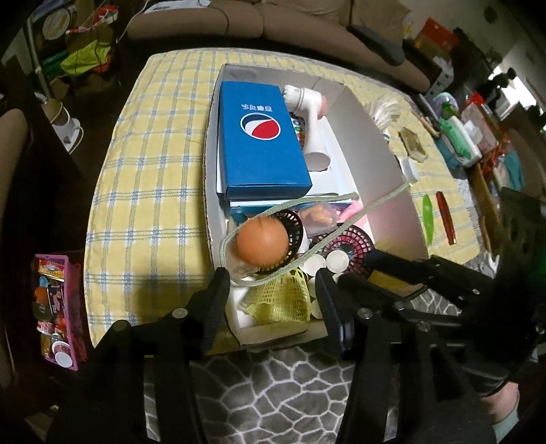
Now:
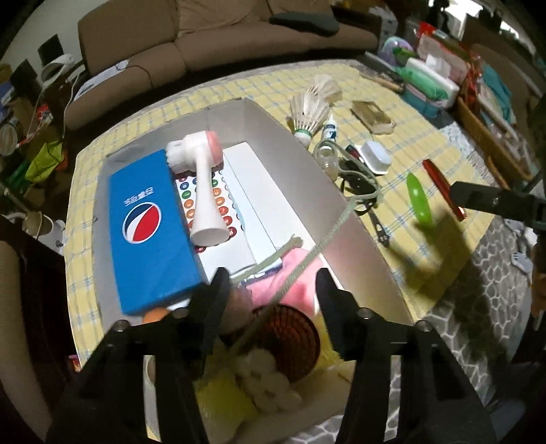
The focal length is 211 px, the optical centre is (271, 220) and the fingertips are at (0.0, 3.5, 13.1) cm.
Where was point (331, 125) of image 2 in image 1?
[387, 136]
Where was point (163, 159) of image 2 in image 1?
[280, 93]
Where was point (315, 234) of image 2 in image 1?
[365, 198]
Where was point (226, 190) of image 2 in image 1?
[323, 139]
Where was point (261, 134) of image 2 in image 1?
[345, 116]
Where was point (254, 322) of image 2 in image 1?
[336, 231]
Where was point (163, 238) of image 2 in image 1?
[282, 145]
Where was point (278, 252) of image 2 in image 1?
[350, 195]
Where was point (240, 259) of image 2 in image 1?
[325, 188]
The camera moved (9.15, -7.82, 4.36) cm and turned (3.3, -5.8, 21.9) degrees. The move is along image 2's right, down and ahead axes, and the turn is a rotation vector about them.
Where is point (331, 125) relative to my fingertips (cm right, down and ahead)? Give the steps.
In image 1: (387, 136)
Lens distortion: too large to triangulate
Estimated depth: about 28.1 cm
Right of the camera: about 8.9 cm
Down from the camera: about -14.0 cm
Offset = (right, down, depth) - fingertips = (8.9, -14.0, 28.1) - (0.0, 3.5, 13.1) = (8.9, -17.5, 15.0) cm
Would the fingertips close on that exact spot? no
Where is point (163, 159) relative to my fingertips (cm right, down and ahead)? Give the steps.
In image 1: (280, 93)
Lens distortion: too large to triangulate
Estimated depth: about 19.7 cm
Right of the camera: about -11.4 cm
Down from the camera: about -6.5 cm
Offset = (right, down, depth) - fingertips = (-11.4, -6.5, 19.7) - (0.0, 3.5, 13.1) = (-11.4, -10.0, 6.6) cm
Would the fingertips close on that exact spot? no
